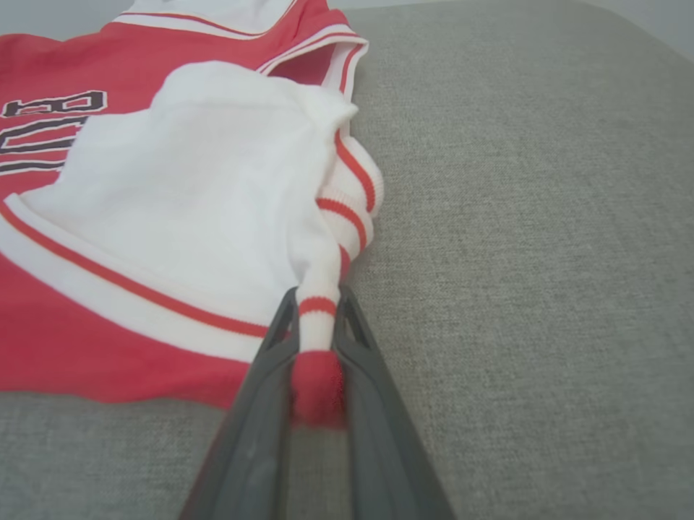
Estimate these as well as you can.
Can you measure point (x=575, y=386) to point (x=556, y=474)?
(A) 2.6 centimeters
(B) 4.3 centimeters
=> A
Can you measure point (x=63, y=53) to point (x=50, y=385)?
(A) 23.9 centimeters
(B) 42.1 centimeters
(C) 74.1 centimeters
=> A
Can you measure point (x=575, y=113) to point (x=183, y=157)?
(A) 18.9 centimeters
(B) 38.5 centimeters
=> A
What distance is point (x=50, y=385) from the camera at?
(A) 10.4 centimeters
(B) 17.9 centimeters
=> A
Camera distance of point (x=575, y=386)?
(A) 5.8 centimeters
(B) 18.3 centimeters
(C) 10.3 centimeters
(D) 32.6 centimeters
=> C
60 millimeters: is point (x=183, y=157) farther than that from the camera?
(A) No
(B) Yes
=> B
